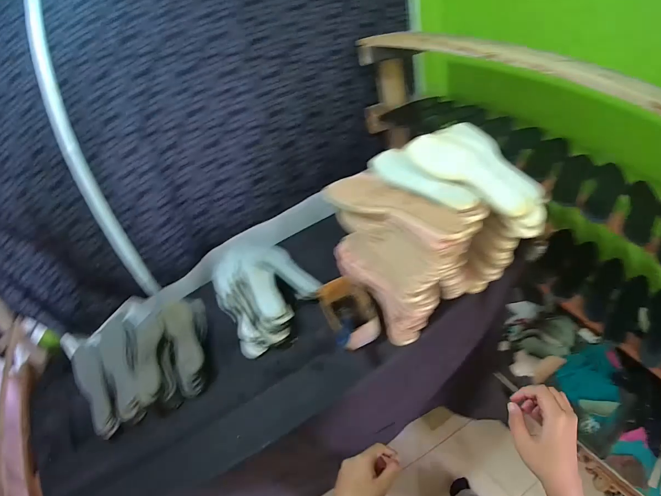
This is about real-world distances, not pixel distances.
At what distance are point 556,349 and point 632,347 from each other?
0.276m

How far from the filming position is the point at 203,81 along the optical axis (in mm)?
751

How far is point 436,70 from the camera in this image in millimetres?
1075

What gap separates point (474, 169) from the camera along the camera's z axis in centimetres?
52.3

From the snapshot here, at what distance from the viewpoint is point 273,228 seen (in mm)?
1002

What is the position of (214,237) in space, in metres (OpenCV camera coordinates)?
(-0.350, -0.030, 0.975)

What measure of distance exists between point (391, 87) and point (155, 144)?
2.283 feet

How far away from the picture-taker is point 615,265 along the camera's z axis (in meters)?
0.641

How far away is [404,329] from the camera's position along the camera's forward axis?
587mm

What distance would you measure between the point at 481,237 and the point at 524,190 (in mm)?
125

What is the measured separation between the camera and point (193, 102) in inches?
29.94

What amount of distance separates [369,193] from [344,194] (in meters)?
0.046

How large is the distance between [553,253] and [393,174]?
482mm

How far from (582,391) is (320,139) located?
1006 millimetres

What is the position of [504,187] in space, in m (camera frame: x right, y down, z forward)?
(0.277, -0.101, 0.490)

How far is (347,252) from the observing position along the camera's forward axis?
0.699m

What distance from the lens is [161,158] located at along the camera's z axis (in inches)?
30.99

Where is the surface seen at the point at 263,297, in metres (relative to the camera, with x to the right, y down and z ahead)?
(-0.136, 0.098, 0.671)
